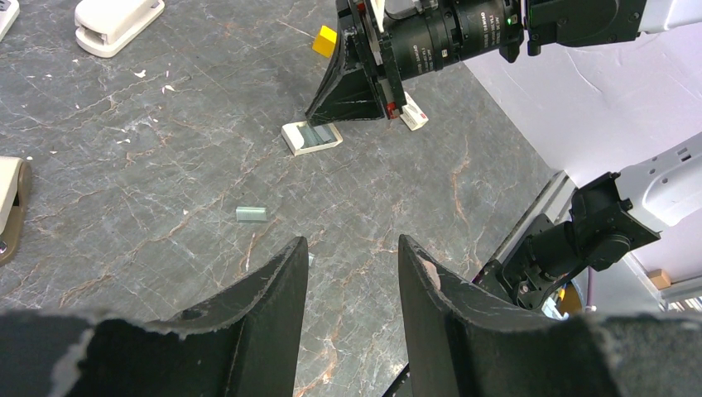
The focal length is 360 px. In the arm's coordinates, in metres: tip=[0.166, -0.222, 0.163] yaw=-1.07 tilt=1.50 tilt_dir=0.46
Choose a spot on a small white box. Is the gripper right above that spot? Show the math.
Small white box: pixel (413, 116)
Where the gripper would land: (246, 332)
Gap right in the picture: about 0.175 m
Gap up in the picture: about 0.308 m
Picture right, in the arm's axes = (cos(yaw), sin(yaw)) = (cos(-1.07), sin(-1.07)) = (0.480, -0.877)
Picture up, in the arm's axes = (-sin(yaw), cos(yaw)) = (0.877, 0.480)
Move = gap right * picture right + gap up * picture up = 0.175 * (0.480, -0.877) + 0.308 * (0.877, 0.480) = (0.354, -0.006) m
Target = tip + move = (0.166, -0.222) + (0.354, -0.006) = (0.520, -0.228) m
Distance to move = sqrt(0.354^2 + (-0.006)^2) = 0.354 m
Lined up (within 0.02 m)? 0.354 >= 0.02, so no
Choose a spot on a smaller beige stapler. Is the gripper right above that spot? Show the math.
Smaller beige stapler: pixel (16, 169)
Where the gripper would land: (246, 332)
Gap right in the picture: about -0.156 m
Gap up in the picture: about 0.064 m
Picture right, in the arm's axes = (cos(yaw), sin(yaw)) = (cos(-1.07), sin(-1.07)) = (0.480, -0.877)
Picture up, in the arm's axes = (-sin(yaw), cos(yaw)) = (0.877, 0.480)
Move = gap right * picture right + gap up * picture up = -0.156 * (0.480, -0.877) + 0.064 * (0.877, 0.480) = (-0.019, 0.168) m
Target = tip + move = (0.166, -0.222) + (-0.019, 0.168) = (0.147, -0.054) m
Distance to move = sqrt((-0.019)^2 + 0.168^2) = 0.169 m
Lined up (within 0.02 m)? 0.169 >= 0.02, so no
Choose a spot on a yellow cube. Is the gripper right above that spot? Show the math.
Yellow cube: pixel (325, 41)
Where the gripper would land: (246, 332)
Gap right in the picture: about 0.034 m
Gap up in the picture: about 0.364 m
Picture right, in the arm's axes = (cos(yaw), sin(yaw)) = (cos(-1.07), sin(-1.07)) = (0.480, -0.877)
Picture up, in the arm's axes = (-sin(yaw), cos(yaw)) = (0.877, 0.480)
Move = gap right * picture right + gap up * picture up = 0.034 * (0.480, -0.877) + 0.364 * (0.877, 0.480) = (0.336, 0.145) m
Target = tip + move = (0.166, -0.222) + (0.336, 0.145) = (0.502, -0.077) m
Distance to move = sqrt(0.336^2 + 0.145^2) = 0.366 m
Lined up (within 0.02 m)? 0.366 >= 0.02, so no
